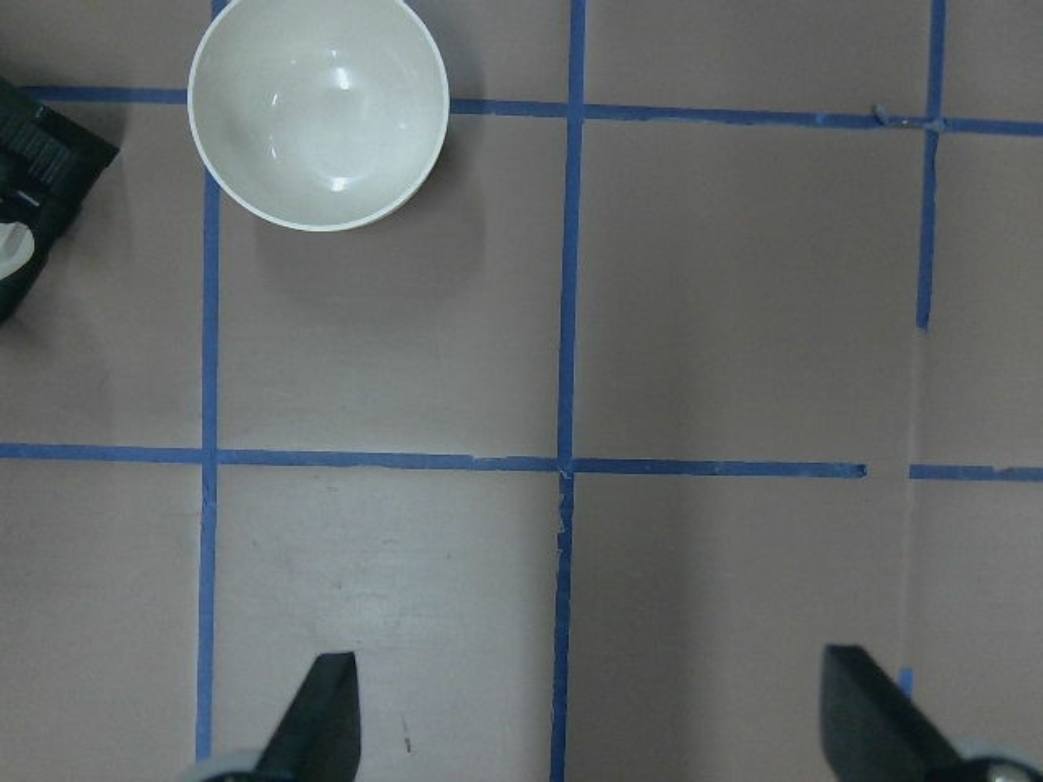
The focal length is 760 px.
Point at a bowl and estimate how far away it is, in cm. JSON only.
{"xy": [320, 96], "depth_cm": 49.7}
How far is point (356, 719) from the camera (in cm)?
14.5
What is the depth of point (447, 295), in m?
0.512
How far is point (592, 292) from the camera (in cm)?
51.4
